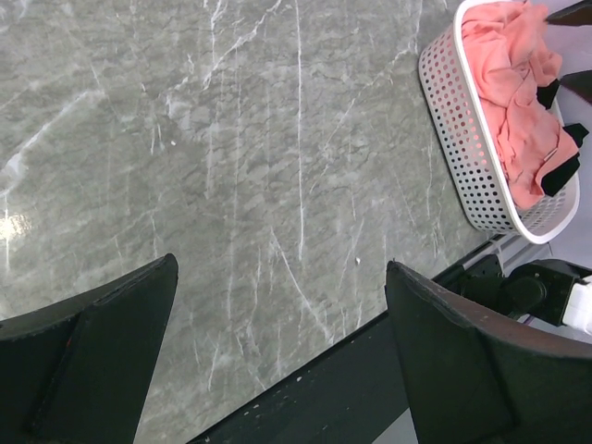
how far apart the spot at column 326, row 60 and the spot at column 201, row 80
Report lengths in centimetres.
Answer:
approximately 17.3 cm
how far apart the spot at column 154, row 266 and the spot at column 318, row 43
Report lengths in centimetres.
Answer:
approximately 40.5 cm
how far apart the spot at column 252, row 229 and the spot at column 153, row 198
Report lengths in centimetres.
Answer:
approximately 10.0 cm
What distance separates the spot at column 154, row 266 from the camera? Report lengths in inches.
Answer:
approximately 5.0 in
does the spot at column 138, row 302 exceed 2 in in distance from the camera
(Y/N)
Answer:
Y
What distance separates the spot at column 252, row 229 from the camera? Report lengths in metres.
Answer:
approximately 0.368 m
